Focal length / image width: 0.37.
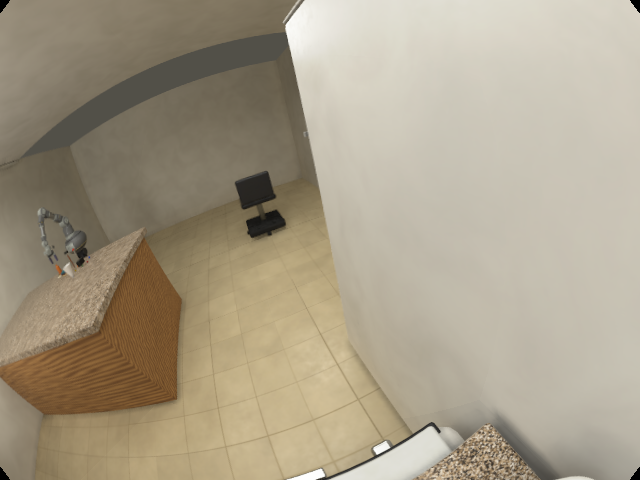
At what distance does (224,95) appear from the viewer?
12.311 feet

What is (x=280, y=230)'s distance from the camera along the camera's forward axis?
3.209 meters

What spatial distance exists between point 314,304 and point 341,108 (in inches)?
65.36

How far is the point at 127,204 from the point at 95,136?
1687 millimetres

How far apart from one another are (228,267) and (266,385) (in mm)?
1635

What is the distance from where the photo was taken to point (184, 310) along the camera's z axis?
2.128 m

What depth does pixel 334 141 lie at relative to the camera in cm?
68.2

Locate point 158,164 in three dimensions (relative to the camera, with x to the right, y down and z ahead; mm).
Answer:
(-3238, -1514, 3801)

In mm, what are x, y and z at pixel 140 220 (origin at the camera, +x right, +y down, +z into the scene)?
(-3884, -422, 4075)

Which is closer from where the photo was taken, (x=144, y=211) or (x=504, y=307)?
(x=504, y=307)

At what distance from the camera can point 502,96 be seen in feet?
0.620

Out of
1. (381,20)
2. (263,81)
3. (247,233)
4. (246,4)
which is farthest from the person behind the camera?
(263,81)

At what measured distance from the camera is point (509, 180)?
0.765ft

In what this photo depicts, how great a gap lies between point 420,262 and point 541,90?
0.423m

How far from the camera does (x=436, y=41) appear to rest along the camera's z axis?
227 mm

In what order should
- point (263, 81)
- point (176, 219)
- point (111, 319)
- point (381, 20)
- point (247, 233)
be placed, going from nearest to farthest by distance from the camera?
point (381, 20) → point (111, 319) → point (247, 233) → point (263, 81) → point (176, 219)

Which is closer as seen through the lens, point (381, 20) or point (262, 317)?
point (381, 20)

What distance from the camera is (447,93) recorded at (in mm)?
265

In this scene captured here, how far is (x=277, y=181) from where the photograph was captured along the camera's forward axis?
499.6 centimetres

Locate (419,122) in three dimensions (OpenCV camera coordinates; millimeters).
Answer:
(171, -202, 347)

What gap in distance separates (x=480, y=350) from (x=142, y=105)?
546.6 cm

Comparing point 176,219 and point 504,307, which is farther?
point 176,219

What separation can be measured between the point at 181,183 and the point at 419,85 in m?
4.979
